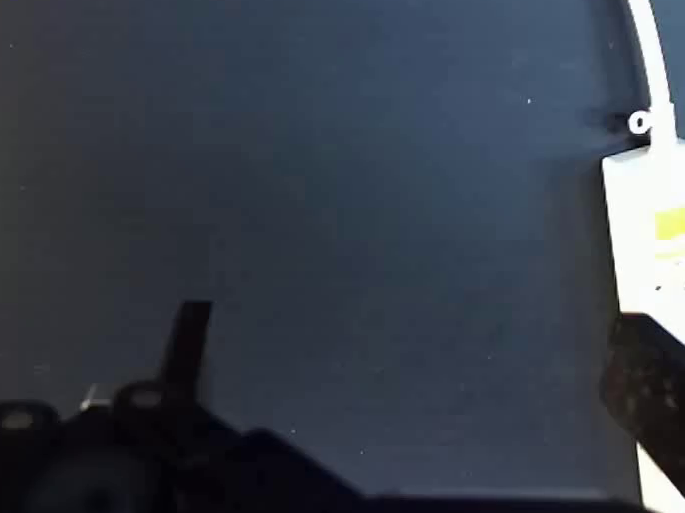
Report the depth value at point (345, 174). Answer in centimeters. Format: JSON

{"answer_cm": 48}

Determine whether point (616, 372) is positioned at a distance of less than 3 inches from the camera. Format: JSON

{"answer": false}

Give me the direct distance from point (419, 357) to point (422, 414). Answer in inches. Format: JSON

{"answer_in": 2}

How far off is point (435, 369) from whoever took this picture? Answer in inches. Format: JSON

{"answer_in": 21}

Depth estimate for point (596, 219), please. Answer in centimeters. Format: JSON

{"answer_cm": 50}

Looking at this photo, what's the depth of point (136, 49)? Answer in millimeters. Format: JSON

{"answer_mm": 433}

